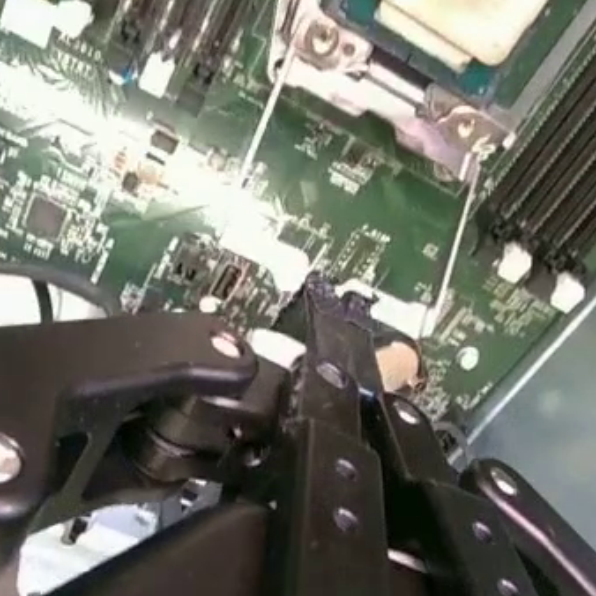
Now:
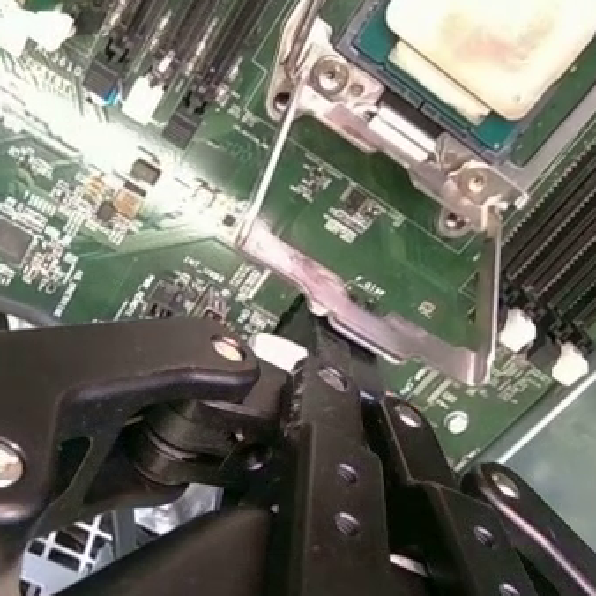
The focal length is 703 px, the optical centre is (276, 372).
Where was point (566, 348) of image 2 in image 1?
[563, 277]
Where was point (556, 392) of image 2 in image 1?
[559, 322]
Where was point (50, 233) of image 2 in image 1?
[82, 206]
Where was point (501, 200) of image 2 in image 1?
[489, 142]
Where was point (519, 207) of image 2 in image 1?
[508, 147]
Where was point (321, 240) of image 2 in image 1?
[328, 193]
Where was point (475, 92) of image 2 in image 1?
[456, 42]
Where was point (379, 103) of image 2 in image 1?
[369, 60]
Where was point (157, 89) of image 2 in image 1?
[169, 63]
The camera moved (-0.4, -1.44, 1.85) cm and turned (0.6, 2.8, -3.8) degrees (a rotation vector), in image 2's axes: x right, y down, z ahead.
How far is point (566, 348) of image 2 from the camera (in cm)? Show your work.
In image 1: (563, 277)
Lens distortion: small
Corrected for the turn = (563, 277) rotated by (-0.6, -2.8, 3.8) degrees = (529, 304)
Parallax in y = 304 - 348 = -44 px
Pixels from centre = 304 - 372 = -68 px
Depth = (focal length · move down - pixels from centre · move ahead) / parallax = (703 · (-1.44) - (-68) · 1.85) / (-44) = (-1012.32 - (-125.8)) / (-44) = -886.52 / (-44) = 20.1 cm
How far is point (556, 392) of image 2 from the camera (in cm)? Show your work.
In image 1: (559, 322)
Lens distortion: small
Corrected for the turn = (559, 322) rotated by (-0.6, -2.8, 3.8) degrees = (522, 348)
Parallax in y = 348 - 392 = -44 px
Pixels from centre = 348 - 372 = -24 px
Depth = (focal length · move down - pixels from centre · move ahead) / parallax = (703 · (-1.44) - (-24) · 1.85) / (-44) = (-1012.32 - (-44.4)) / (-44) = -967.92 / (-44) = 22.0 cm
